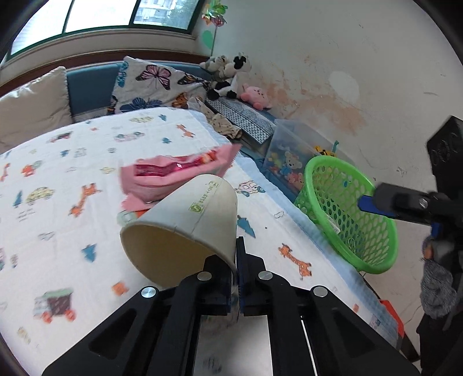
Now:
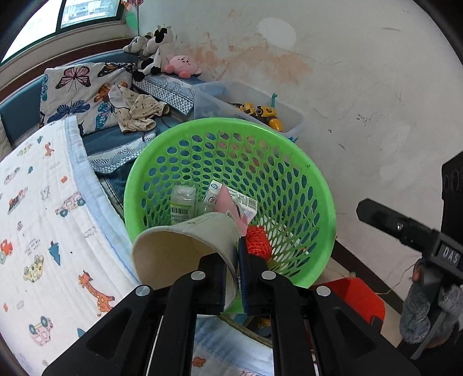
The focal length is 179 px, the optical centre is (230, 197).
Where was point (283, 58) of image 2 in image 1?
[346, 111]
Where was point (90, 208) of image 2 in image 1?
[271, 197]
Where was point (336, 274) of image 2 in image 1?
hidden
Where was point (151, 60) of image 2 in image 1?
[227, 83]
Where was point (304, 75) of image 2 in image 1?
[361, 129]
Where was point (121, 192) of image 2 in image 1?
hidden
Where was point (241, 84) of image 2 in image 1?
[307, 126]
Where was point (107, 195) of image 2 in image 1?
[279, 191]
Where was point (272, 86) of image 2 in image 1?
[334, 134]
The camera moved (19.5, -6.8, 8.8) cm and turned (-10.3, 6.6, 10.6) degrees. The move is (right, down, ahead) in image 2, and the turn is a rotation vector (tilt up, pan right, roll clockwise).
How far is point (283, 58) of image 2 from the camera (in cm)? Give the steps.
In image 1: (346, 111)
Lens distortion: too large to triangulate
Estimated depth ≈ 58.4 cm
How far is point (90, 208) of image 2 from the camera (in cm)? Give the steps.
In image 1: (271, 197)
Lens distortion: too large to triangulate
Estimated depth ≈ 16.6 cm
